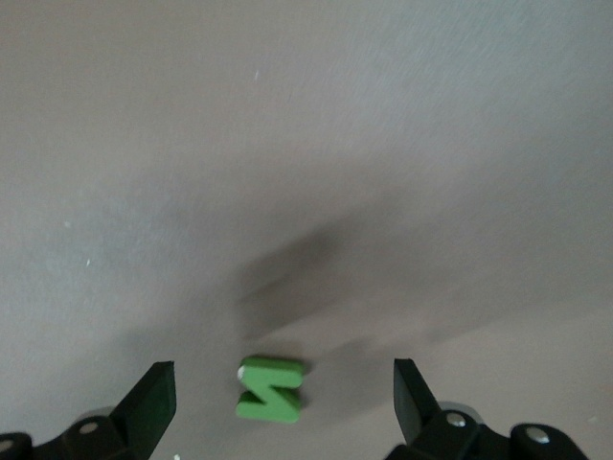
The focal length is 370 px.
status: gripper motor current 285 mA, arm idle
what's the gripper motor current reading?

The gripper motor current is 285 mA.

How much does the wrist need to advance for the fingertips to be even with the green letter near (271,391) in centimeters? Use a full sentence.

In the pointing direction, the distance still to close between the jaws and the green letter near (271,391) is 1.4 centimetres.

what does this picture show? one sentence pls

A green letter-shaped piece sits on a grey surface between two black gripper fingers.

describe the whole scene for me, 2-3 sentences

A green letter, shaped like a Z or a sideways N, lies on a plain grey surface near the bottom of the view. Two black gripper fingers with visible screws come in from the lower left and lower right, on either side of it. The rest of the surface is empty apart from soft shadows and a few tiny light specks.

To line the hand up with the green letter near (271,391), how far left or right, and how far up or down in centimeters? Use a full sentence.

In the plane at right angles to the fingers, the tool must move to align with the green letter near (271,391) by 0.7 centimetres left and 2.0 centimetres down.

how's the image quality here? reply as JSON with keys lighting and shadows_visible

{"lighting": "dim", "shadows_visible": true}

